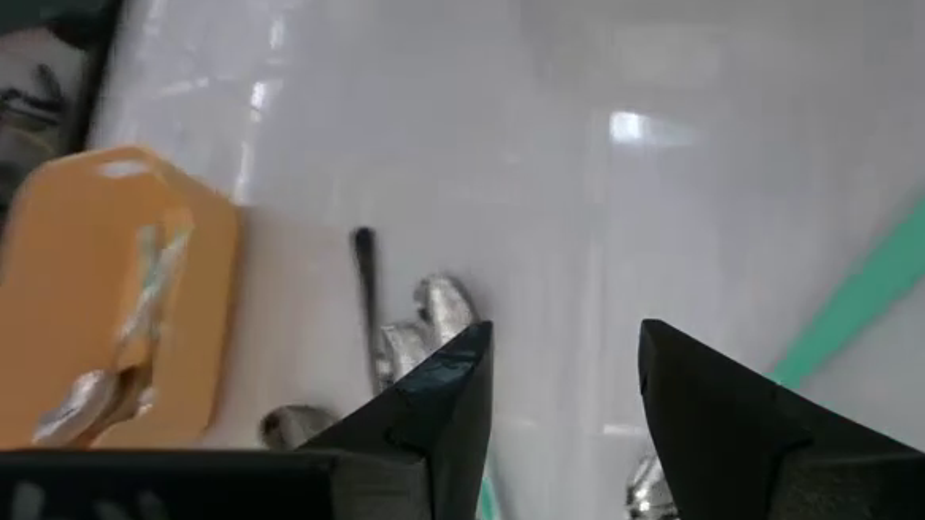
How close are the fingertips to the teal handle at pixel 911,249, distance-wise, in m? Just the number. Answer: 0.188
